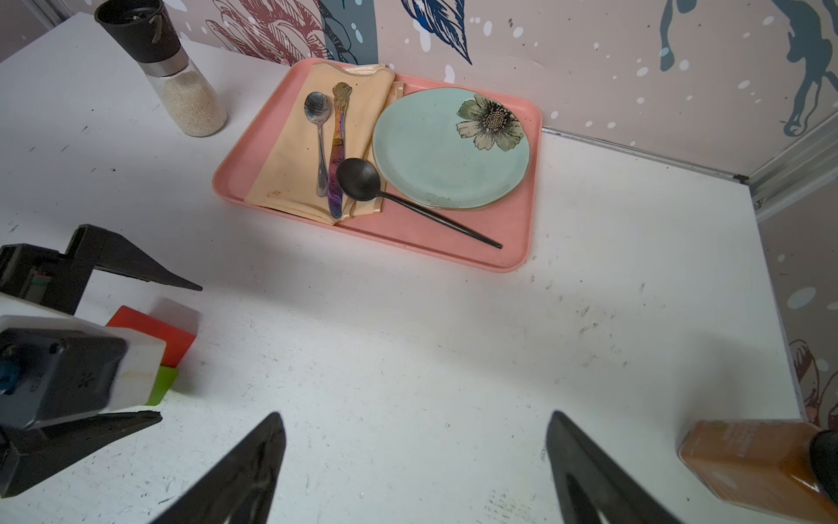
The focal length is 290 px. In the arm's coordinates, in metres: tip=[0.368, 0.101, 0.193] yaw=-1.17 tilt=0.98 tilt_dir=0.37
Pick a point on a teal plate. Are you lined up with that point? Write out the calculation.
Teal plate: pixel (443, 133)
Going straight down, the gripper lands at: (408, 433)
Gap right in the image: about 0.039 m
Gap up in the image: about 0.331 m
Image right, in the arm's axes = (cos(yaw), sin(yaw)) = (cos(-1.17), sin(-1.17)) = (0.390, -0.921)
Image up, in the arm's axes = (-sin(yaw), cos(yaw)) = (0.921, 0.390)
Move = gap right * image right + gap up * image up = 0.039 * (0.390, -0.921) + 0.331 * (0.921, 0.390) = (0.320, 0.093) m
New position = tip + move = (0.368, 0.101) + (0.320, 0.093) = (0.688, 0.194) m
Distance to move = sqrt(0.320^2 + 0.093^2) = 0.333 m
Lined up (within 0.02 m)? 0.333 >= 0.02, so no
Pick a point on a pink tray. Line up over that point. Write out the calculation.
Pink tray: pixel (502, 221)
Going straight down, the gripper lands at: (408, 433)
Gap right in the image: about 0.105 m
Gap up in the image: about 0.205 m
Image right, in the arm's axes = (cos(yaw), sin(yaw)) = (cos(-1.17), sin(-1.17)) = (0.390, -0.921)
Image up, in the arm's axes = (-sin(yaw), cos(yaw)) = (0.921, 0.390)
Move = gap right * image right + gap up * image up = 0.105 * (0.390, -0.921) + 0.205 * (0.921, 0.390) = (0.230, -0.017) m
New position = tip + move = (0.368, 0.101) + (0.230, -0.017) = (0.598, 0.084) m
Distance to move = sqrt(0.230^2 + (-0.017)^2) = 0.231 m
Lined up to begin with (within 0.02 m)? 0.231 >= 0.02, so no
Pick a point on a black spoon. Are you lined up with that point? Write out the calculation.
Black spoon: pixel (359, 180)
Going straight down, the gripper lands at: (408, 433)
Gap right in the image: about -0.065 m
Gap up in the image: about 0.245 m
Image right, in the arm's axes = (cos(yaw), sin(yaw)) = (cos(-1.17), sin(-1.17)) = (0.390, -0.921)
Image up, in the arm's axes = (-sin(yaw), cos(yaw)) = (0.921, 0.390)
Move = gap right * image right + gap up * image up = -0.065 * (0.390, -0.921) + 0.245 * (0.921, 0.390) = (0.200, 0.155) m
New position = tip + move = (0.368, 0.101) + (0.200, 0.155) = (0.568, 0.256) m
Distance to move = sqrt(0.200^2 + 0.155^2) = 0.253 m
Lined up (within 0.02 m)? 0.253 >= 0.02, so no
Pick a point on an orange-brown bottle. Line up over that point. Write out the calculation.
Orange-brown bottle: pixel (766, 464)
Going straight down, the gripper lands at: (408, 433)
Gap right in the image: about 0.230 m
Gap up in the image: about -0.016 m
Image right, in the arm's axes = (cos(yaw), sin(yaw)) = (cos(-1.17), sin(-1.17)) = (0.390, -0.921)
Image up, in the arm's axes = (-sin(yaw), cos(yaw)) = (0.921, 0.390)
Move = gap right * image right + gap up * image up = 0.230 * (0.390, -0.921) + (-0.016) * (0.921, 0.390) = (0.075, -0.218) m
New position = tip + move = (0.368, 0.101) + (0.075, -0.218) = (0.443, -0.117) m
Distance to move = sqrt(0.075^2 + (-0.218)^2) = 0.231 m
Lined up to begin with (within 0.02 m)? 0.231 >= 0.02, so no
